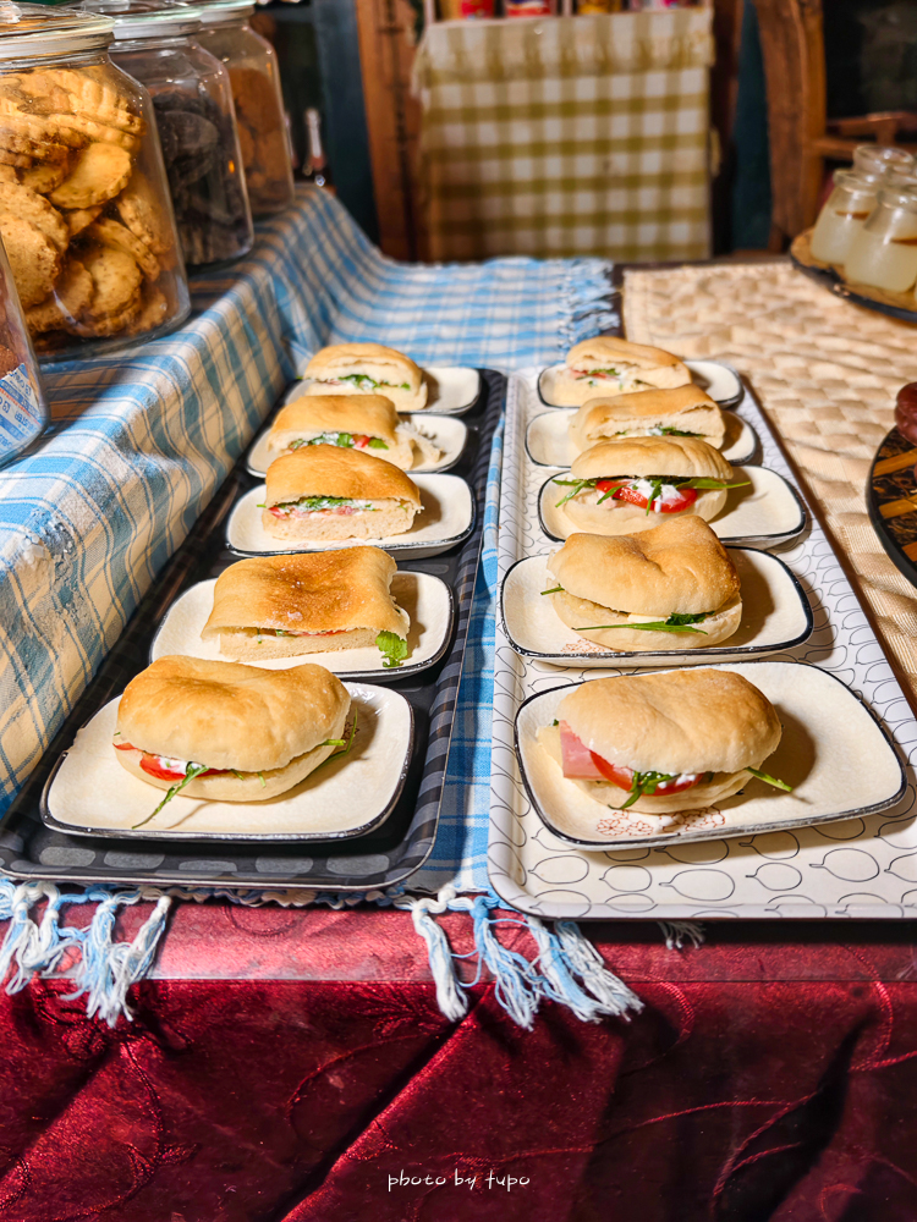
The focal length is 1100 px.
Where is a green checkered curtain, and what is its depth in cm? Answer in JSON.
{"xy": [567, 136], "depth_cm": 189.8}
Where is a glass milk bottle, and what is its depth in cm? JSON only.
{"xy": [844, 215], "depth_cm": 104.1}
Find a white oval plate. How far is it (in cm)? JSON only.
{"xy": [758, 808], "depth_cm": 50.5}
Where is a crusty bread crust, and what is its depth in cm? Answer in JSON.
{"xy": [231, 711], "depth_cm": 50.7}
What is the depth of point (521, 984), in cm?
46.1
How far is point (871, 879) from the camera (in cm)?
47.2
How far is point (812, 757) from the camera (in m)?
0.524
